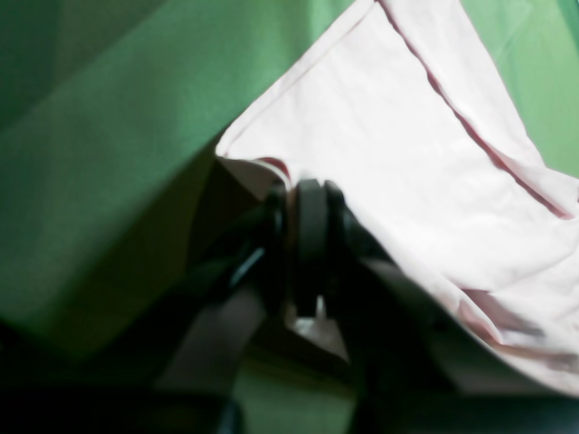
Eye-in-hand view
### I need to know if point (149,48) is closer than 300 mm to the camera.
yep

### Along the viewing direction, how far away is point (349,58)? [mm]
approximately 249 mm

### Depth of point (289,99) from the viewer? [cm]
approximately 23 cm

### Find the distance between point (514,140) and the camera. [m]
approximately 0.34 m

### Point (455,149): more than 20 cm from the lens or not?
yep

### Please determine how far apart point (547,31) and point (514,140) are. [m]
approximately 0.20 m

